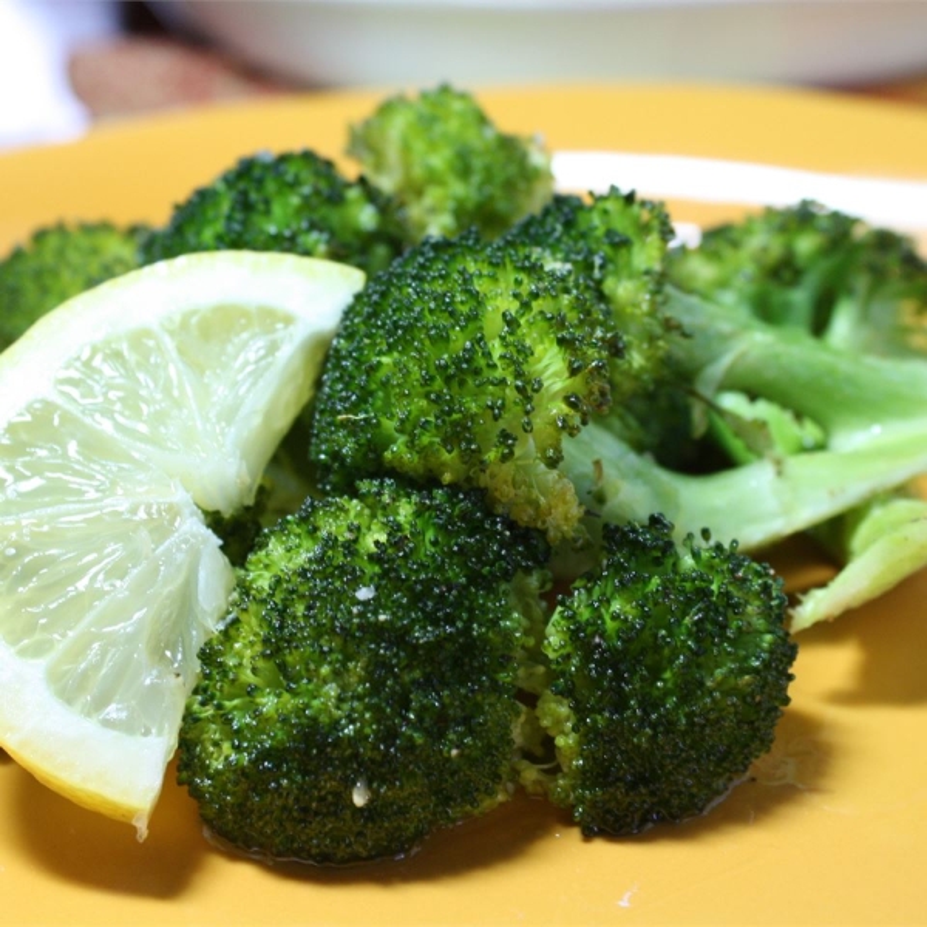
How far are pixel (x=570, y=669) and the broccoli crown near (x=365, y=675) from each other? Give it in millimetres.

Around 23 millimetres.

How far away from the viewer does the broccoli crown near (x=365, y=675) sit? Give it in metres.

Maybe 0.191 metres.

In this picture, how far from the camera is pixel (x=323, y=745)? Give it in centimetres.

Looks like 19.0 centimetres.

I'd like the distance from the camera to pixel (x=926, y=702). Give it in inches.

Approximately 8.6 inches.

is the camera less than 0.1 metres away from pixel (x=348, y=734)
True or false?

False

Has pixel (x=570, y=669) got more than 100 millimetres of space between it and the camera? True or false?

True

